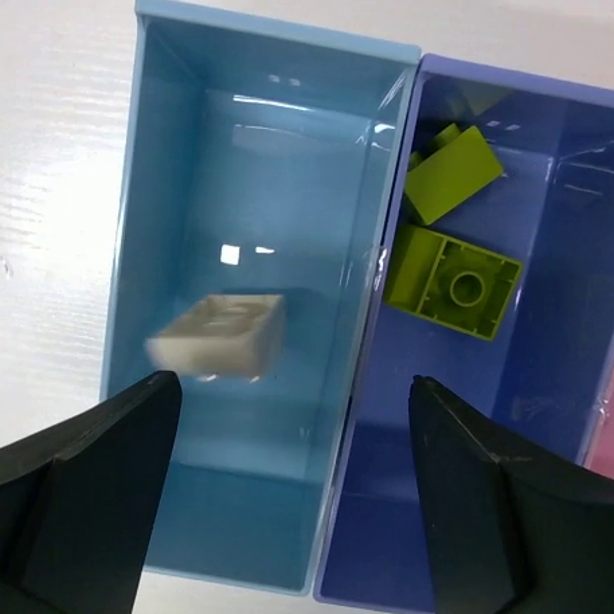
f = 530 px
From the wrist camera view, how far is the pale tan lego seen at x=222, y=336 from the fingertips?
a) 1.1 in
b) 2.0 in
a)

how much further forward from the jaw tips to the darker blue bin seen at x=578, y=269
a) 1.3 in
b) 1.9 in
b)

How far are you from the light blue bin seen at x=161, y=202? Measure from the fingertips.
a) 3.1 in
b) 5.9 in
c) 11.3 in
a)

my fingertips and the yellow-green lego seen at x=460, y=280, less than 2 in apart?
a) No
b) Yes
a)

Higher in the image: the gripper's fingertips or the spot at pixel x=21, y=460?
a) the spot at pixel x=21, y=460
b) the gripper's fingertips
b)

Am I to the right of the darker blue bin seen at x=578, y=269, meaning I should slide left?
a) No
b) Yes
a)

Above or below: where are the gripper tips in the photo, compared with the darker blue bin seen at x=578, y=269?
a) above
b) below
b)

